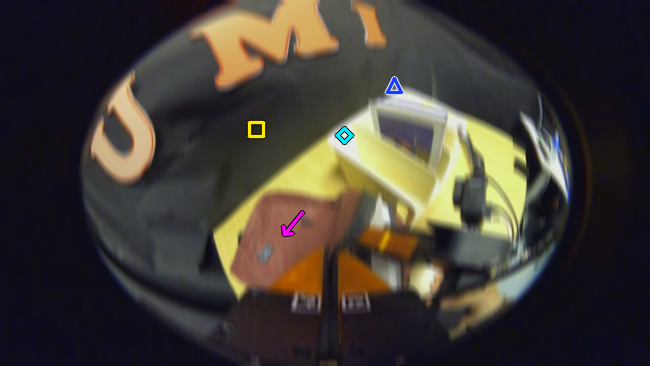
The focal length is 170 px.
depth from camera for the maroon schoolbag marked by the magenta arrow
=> 0.366 m.
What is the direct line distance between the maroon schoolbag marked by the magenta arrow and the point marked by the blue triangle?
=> 0.968 m.
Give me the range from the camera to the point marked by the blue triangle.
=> 0.686 m.
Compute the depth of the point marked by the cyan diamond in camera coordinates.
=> 0.376 m.
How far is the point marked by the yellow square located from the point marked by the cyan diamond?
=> 0.260 m.
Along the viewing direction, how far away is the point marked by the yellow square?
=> 0.428 m.
